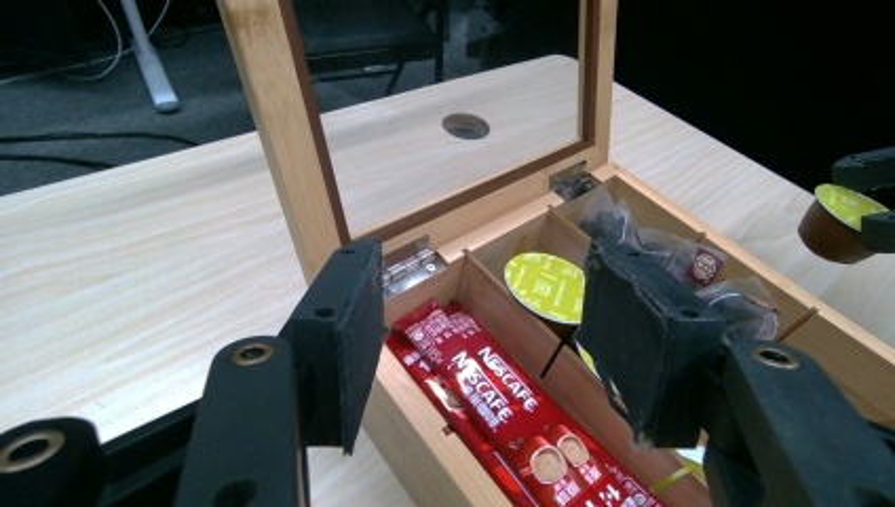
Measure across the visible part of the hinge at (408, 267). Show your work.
Actual span ≈ 1.9 cm
Opposite edges: (399, 250), (417, 283)
Apparent span = √((417 − 399)² + (283 − 250)²) = 38 px
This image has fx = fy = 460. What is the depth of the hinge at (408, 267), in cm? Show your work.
Depth = focal length × actual span / apparent span = 460 × 1.9 / 38 = 23.0 cm
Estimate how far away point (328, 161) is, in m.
0.192
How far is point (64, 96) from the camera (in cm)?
144.7
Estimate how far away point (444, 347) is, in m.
0.227
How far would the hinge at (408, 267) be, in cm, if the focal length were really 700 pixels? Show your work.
Depth = focal length × actual span / apparent span = 700 × 1.9 / 38 = 35.0 cm
